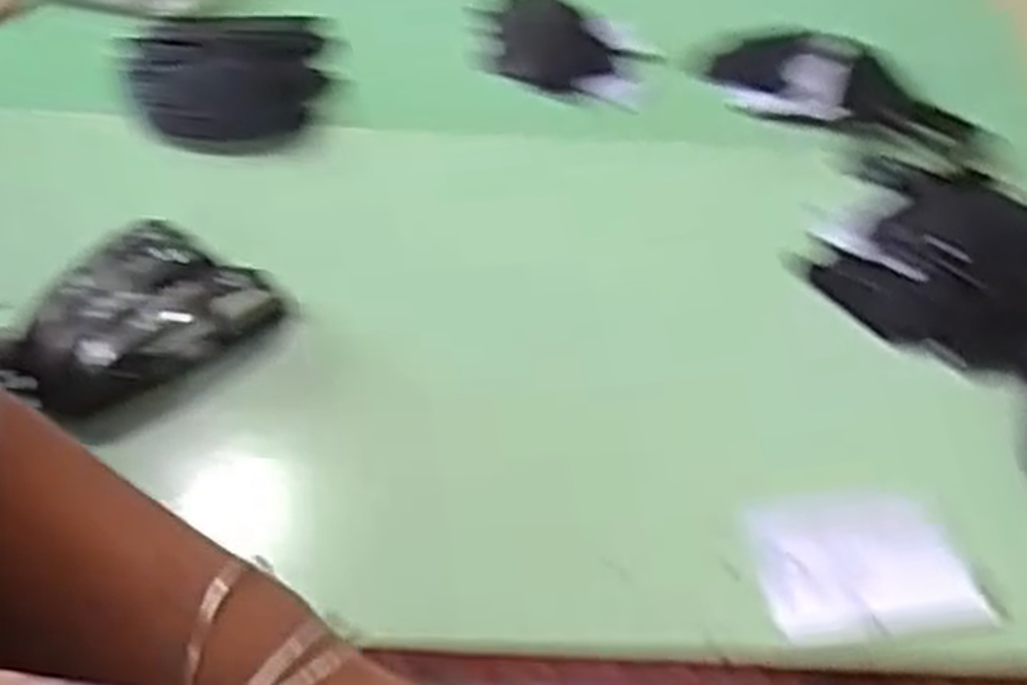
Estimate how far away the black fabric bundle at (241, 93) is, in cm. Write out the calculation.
Endpoints: (124, 82), (333, 82)
Actual size ≈ 19.7 cm
Size in the image = 333 − 124 = 209 px
Focal length ≈ 1230 px
Depth = focal length × actual size ÷ size in the image = 1230 × 19.7 ÷ 209 = 115.9 cm
